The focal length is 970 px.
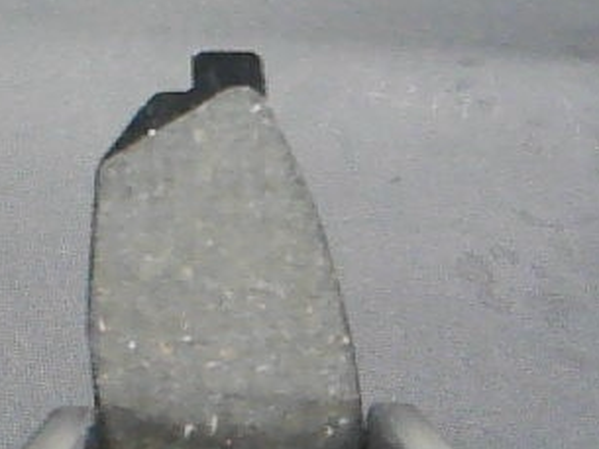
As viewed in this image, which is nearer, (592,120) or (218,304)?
(218,304)

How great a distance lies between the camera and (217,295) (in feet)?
0.415

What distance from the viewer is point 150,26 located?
70.4 cm

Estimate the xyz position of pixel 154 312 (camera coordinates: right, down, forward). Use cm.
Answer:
(-1.9, 1.2, 12.5)

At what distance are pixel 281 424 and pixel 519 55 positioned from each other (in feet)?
2.048

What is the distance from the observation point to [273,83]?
0.647m

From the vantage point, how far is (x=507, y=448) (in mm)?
445

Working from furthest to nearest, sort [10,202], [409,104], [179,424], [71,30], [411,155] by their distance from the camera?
[71,30] > [409,104] > [411,155] > [10,202] > [179,424]

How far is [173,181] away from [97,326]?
2.3 cm

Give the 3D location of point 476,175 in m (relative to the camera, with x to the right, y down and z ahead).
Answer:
(0.107, -0.030, 0.597)

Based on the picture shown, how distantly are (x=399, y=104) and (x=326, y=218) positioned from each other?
135mm

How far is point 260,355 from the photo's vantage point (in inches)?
4.91

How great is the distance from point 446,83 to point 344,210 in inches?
6.34

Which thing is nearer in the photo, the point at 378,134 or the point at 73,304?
the point at 73,304

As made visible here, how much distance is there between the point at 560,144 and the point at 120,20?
32.3 cm

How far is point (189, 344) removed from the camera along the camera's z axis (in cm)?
12.4

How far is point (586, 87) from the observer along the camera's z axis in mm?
681

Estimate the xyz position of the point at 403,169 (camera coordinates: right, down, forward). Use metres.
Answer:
(0.063, -0.034, 0.597)

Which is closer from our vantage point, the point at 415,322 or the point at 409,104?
the point at 415,322

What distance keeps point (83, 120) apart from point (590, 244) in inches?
12.37

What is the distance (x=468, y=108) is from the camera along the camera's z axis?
0.651 meters

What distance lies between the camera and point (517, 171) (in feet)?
1.978

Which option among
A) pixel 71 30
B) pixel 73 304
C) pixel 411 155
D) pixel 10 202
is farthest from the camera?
pixel 71 30
